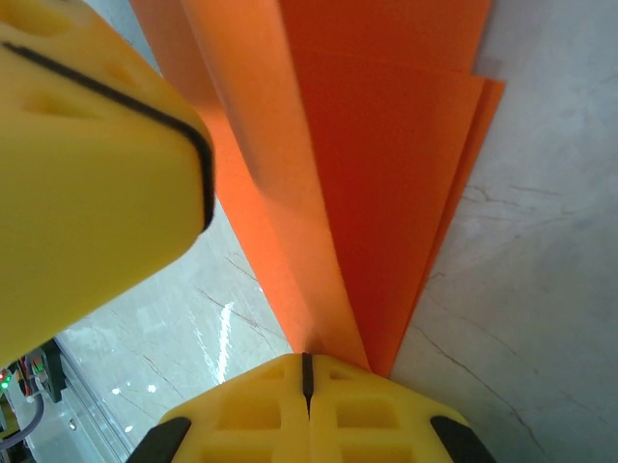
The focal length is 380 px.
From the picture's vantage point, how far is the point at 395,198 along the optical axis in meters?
0.063

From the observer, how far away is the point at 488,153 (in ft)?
0.179

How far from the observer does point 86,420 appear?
0.996 ft

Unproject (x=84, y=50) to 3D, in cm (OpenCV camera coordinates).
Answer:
(-2.7, -2.2, 4.6)

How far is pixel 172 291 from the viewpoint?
0.136 metres

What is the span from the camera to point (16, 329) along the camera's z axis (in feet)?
0.123

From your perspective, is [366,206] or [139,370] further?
[139,370]

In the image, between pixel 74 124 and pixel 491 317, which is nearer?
pixel 74 124

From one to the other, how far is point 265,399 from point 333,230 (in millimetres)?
34

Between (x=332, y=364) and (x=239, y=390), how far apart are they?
0.022 m

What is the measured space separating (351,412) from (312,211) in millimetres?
38

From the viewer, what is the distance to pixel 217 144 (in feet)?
0.276

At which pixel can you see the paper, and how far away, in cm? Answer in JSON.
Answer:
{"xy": [387, 153], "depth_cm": 6.1}

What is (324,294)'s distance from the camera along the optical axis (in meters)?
0.078

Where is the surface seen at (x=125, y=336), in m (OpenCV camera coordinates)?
(-0.088, 0.051, 0.185)

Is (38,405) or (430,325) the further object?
(38,405)

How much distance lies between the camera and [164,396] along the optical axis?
0.171 m

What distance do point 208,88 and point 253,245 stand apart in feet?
0.119
